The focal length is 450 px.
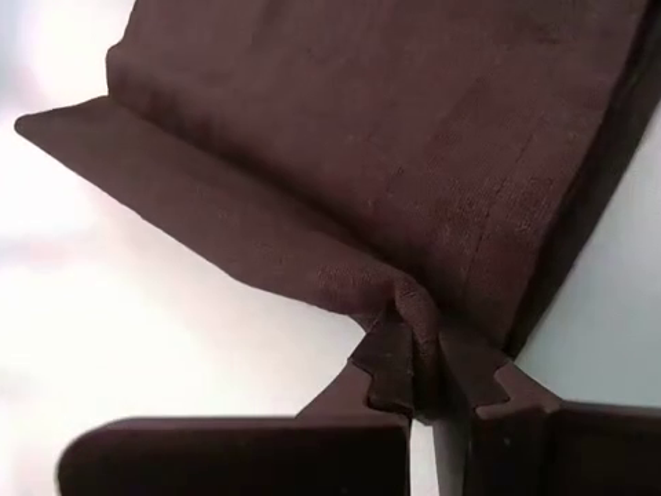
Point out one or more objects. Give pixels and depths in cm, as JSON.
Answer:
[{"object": "towel", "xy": [375, 152], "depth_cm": 14.7}]

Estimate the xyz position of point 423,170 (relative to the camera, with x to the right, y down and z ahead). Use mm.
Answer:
(29, -24, 135)

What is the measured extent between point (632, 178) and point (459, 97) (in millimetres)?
54

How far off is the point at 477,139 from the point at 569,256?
0.137ft

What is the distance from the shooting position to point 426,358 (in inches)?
3.18

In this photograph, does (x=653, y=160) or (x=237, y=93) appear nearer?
(x=653, y=160)

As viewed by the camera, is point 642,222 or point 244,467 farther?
point 642,222

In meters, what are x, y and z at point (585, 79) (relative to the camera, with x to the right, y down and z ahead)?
(0.066, -0.043, 0.108)

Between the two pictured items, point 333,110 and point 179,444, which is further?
point 333,110

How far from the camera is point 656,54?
99mm

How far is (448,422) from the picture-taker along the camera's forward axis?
7.0cm

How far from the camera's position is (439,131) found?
133 mm

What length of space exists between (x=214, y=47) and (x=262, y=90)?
1.54 inches

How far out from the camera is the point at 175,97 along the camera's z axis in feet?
0.685

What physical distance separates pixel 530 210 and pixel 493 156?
0.019 metres

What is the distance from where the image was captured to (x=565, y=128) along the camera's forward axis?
110 mm

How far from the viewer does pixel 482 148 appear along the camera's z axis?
0.406ft

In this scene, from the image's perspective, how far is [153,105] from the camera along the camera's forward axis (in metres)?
0.220
